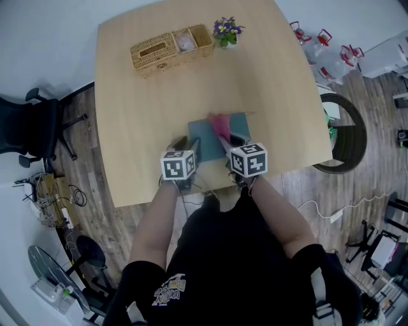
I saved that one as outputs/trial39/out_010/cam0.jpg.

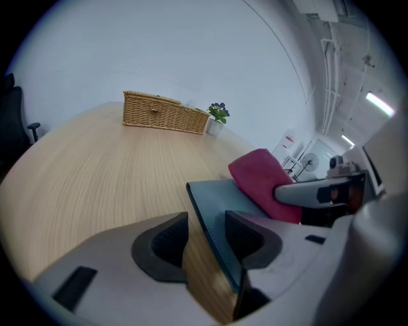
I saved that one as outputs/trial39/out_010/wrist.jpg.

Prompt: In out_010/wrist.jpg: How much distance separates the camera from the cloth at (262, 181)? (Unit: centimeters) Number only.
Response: 14.1

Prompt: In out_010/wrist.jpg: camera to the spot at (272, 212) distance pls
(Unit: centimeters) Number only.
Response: 12.6

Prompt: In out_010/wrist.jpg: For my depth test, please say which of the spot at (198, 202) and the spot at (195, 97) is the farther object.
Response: spot at (195, 97)

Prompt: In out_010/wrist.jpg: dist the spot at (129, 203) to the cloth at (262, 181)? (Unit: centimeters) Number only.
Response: 19.3

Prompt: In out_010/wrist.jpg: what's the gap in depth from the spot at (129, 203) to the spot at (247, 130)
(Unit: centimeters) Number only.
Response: 108.2

